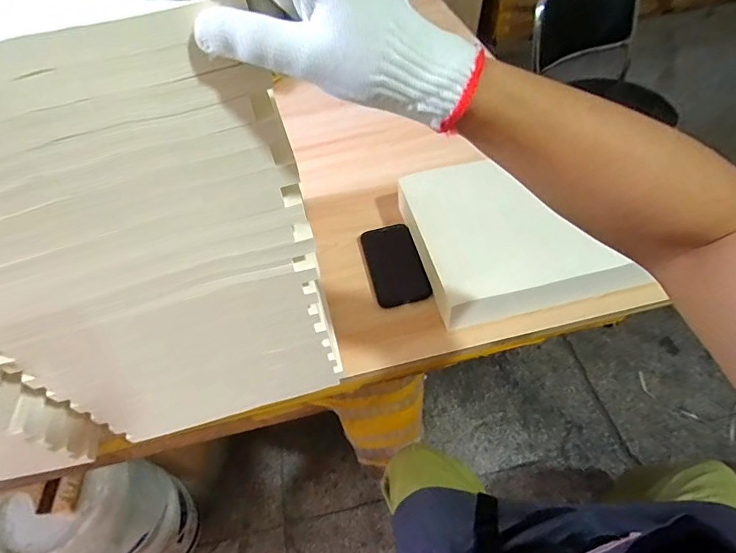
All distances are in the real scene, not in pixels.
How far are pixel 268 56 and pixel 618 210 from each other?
21.7cm

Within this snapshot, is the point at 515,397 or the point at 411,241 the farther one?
the point at 515,397

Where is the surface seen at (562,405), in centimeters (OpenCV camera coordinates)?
(61.3, 40.5, 131.1)

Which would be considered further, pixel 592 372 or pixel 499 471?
pixel 592 372

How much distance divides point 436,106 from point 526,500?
1227 millimetres

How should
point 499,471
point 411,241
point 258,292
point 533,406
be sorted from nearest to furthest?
point 258,292
point 411,241
point 499,471
point 533,406

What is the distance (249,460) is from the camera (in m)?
1.27

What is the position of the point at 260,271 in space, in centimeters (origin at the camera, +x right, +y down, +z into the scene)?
(-9.2, -0.4, 35.8)

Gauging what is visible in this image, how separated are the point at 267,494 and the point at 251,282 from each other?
3.529ft

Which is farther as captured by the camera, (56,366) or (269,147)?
(56,366)

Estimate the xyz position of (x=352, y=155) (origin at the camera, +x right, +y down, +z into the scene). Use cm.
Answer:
(-3.3, -25.8, 91.1)

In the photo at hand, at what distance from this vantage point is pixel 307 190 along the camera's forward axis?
0.99m

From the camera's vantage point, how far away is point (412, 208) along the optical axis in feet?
2.08

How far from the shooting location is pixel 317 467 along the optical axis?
4.157ft

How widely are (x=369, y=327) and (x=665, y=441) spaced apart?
1.17 m

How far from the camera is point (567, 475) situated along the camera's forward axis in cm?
118.2

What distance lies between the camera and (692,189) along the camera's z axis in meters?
0.24

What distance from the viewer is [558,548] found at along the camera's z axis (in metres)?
0.57

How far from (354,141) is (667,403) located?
126.5cm

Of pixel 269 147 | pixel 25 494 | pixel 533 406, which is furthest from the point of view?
pixel 533 406

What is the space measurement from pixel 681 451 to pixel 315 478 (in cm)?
106.8

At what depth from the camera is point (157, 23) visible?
0.22m

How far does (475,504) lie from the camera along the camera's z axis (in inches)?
25.69
